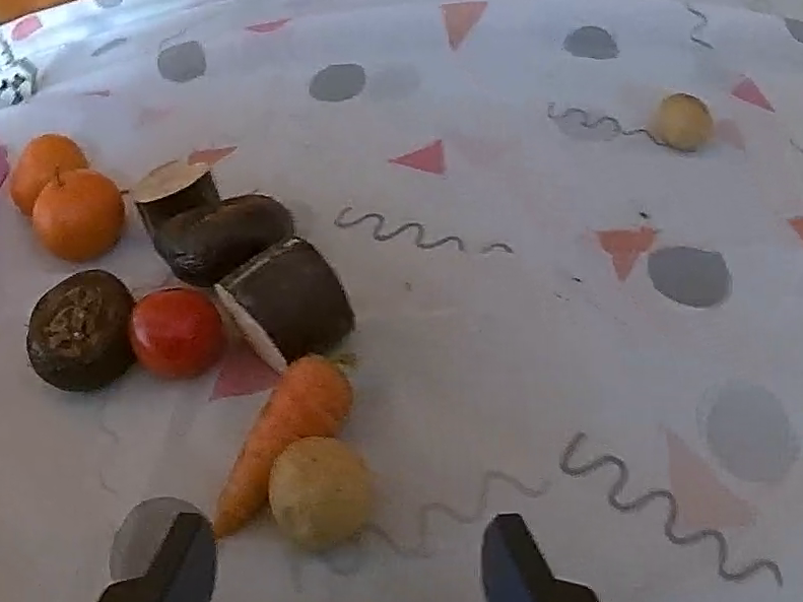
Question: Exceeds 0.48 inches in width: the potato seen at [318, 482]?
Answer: yes

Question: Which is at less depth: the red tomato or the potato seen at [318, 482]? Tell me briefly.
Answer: The potato, I think.

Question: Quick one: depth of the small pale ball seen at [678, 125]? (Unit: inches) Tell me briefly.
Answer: 8.9 inches from the camera.

